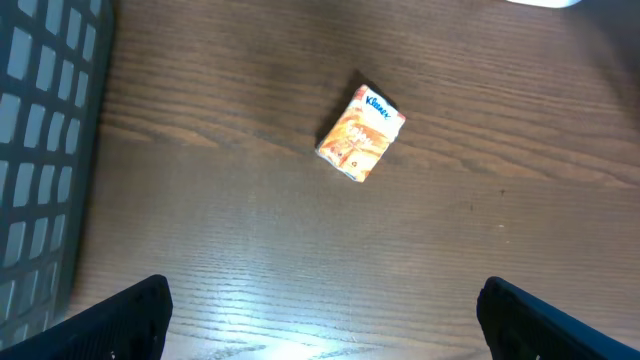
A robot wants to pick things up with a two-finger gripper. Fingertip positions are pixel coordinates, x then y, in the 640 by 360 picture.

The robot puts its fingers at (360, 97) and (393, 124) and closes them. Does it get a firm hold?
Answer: No

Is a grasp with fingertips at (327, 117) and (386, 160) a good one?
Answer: Yes

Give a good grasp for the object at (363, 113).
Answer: [[327, 114], [388, 160]]

